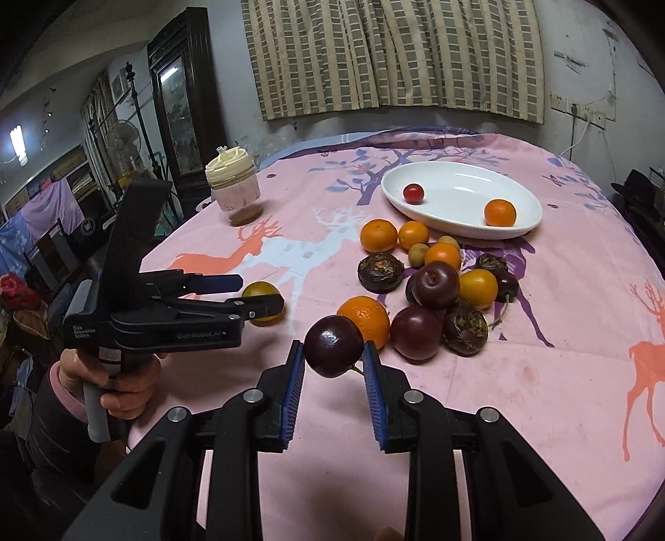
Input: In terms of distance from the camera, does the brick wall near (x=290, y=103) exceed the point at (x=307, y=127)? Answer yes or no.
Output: I'd need a view that shows the brick wall, and this one doesn't.
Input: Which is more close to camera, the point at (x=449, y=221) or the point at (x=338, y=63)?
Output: the point at (x=449, y=221)
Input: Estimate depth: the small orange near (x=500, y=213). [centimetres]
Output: roughly 26.5 centimetres
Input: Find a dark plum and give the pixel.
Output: (x=333, y=354)
